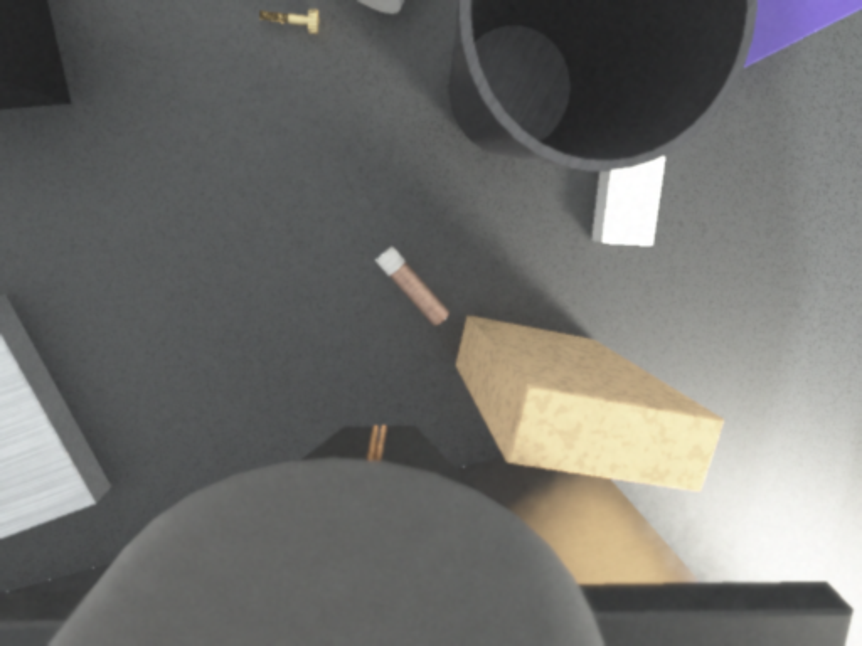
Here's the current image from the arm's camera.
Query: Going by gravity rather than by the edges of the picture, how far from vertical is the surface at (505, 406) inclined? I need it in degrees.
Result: approx. 0°
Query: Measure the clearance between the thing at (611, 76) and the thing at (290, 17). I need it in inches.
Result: approx. 2.4 inches
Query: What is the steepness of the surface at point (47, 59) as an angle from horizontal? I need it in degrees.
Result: approx. 90°
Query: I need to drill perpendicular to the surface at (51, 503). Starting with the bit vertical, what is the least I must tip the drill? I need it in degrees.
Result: approx. 0°
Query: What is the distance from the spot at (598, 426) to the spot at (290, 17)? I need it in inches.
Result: approx. 8.3 inches
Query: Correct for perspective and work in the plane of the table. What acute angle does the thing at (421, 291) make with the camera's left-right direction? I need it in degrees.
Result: approx. 49°
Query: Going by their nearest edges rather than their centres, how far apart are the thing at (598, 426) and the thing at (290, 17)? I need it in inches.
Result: approx. 5.8 inches
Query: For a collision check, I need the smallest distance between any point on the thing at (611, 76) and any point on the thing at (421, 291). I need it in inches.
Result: approx. 2.4 inches
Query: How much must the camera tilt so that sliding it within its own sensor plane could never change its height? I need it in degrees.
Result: approx. 14°
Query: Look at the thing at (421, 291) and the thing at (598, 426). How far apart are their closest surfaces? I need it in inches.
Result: approx. 0.4 inches
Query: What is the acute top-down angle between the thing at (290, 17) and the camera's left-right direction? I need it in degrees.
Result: approx. 5°
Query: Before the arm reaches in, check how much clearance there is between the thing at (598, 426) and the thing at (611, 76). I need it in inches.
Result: approx. 2.7 inches
